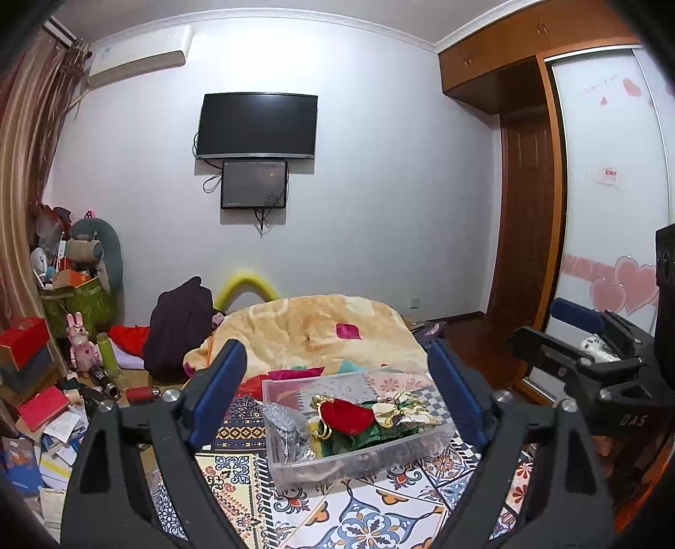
If I'm looking through this camera, how far away is the dark garment? Give it in centimeters. Roughly is fine. Just the number. Answer: 78
Where in the image do you see the red velvet pouch, and how far from the camera (in centimeters)? Answer: (x=348, y=416), 29 cm
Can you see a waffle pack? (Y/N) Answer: N
How far is the yellow fleece blanket at (x=321, y=330) from me, looking through this camera? Give it in centimeters. Roughly is fine. Just the number. Answer: 88
